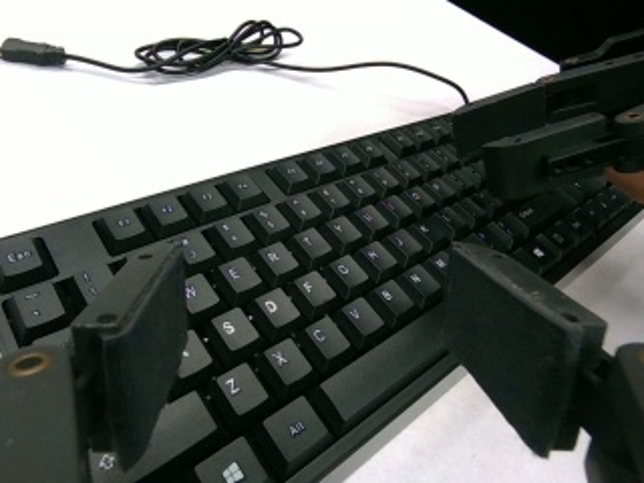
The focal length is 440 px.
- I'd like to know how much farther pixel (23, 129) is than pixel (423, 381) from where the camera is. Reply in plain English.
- Looks like 0.04 metres.
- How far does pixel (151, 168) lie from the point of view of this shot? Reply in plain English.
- I'd estimate 0.22 metres.
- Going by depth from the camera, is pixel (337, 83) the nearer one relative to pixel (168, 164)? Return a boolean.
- false
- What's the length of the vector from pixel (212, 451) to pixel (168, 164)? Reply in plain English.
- roughly 0.15 metres
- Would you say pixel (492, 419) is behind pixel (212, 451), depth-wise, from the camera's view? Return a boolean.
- true
